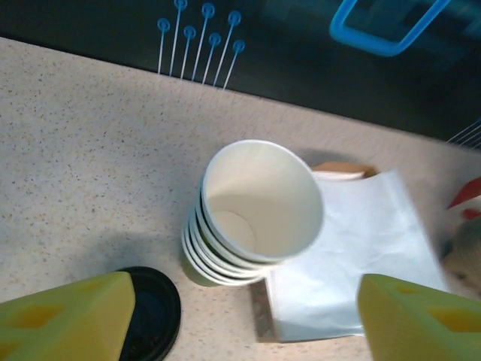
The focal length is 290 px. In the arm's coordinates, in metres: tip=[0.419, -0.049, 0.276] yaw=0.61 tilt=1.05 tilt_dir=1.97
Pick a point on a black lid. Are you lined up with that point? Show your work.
Black lid: pixel (151, 336)
Where the gripper would land if it went straight down: (167, 330)
Gap right in the picture ≈ -0.013 m
Gap up in the picture ≈ -0.005 m
Picture right, in the arm's axes = (cos(yaw), sin(yaw)) = (cos(0.61), sin(0.61)) = (0.820, 0.573)
Picture up, in the arm's axes = (-sin(yaw), cos(yaw)) = (-0.573, 0.820)
Move = gap right × picture right + gap up × picture up = -0.013 × (0.820, 0.573) + (-0.005) × (-0.573, 0.820) = (-0.008, -0.012) m
Goal = tip + move = (0.419, -0.049) + (-0.008, -0.012) = (0.411, -0.061) m
Distance to move = √((-0.008)² + (-0.012)²) = 0.014 m
Lined up (within 0.02 m)? 0.014 < 0.02, so yes
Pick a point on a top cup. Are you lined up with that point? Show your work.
Top cup: pixel (267, 216)
Where the gripper would land if it went straight down: (167, 330)
Gap right in the picture ≈ 0.067 m
Gap up in the picture ≈ 0.089 m
Picture right, in the arm's axes = (cos(yaw), sin(yaw)) = (cos(0.61), sin(0.61)) = (0.820, 0.573)
Picture up, in the arm's axes = (-sin(yaw), cos(yaw)) = (-0.573, 0.820)
Move = gap right × picture right + gap up × picture up = 0.067 × (0.820, 0.573) + 0.089 × (-0.573, 0.820) = (0.004, 0.111) m
Goal = tip + move = (0.419, -0.049) + (0.004, 0.111) = (0.423, 0.062) m
Distance to move = √(0.004² + 0.111²) = 0.111 m
Lined up (within 0.02 m)? 0.111 ≥ 0.02, so no
